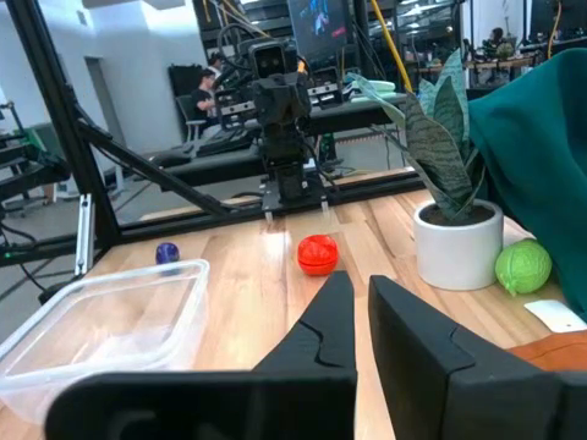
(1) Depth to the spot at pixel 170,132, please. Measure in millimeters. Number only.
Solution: 5217
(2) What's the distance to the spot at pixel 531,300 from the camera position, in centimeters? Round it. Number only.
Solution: 38
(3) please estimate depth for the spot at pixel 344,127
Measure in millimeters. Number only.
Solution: 1095
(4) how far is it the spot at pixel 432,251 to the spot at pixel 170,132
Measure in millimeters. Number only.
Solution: 5224
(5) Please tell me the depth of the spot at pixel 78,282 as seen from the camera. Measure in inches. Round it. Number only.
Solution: 18
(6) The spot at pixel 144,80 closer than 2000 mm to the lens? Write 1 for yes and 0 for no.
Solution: 0
